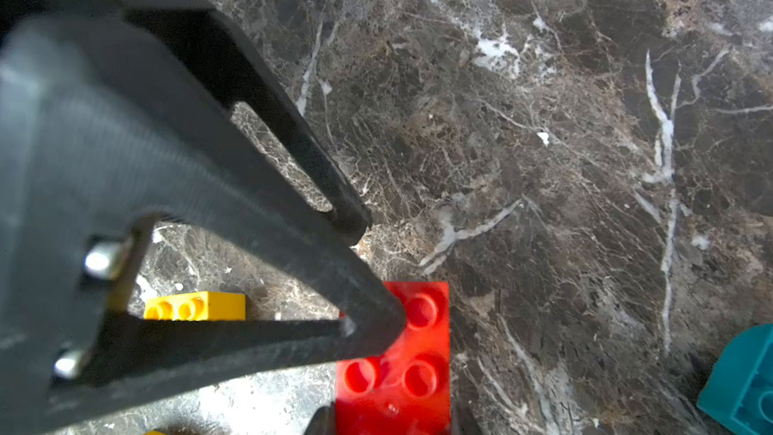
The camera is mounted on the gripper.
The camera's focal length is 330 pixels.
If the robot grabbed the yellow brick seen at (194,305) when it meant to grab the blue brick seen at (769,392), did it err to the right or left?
left
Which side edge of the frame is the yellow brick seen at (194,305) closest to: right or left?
left
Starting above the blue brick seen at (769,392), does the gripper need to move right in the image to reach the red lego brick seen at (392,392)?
no
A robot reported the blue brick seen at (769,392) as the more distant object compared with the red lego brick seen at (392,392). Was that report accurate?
yes
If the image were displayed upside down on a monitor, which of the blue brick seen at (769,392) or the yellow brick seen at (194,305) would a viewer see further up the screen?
the blue brick
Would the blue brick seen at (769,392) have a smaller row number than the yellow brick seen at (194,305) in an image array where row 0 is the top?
no
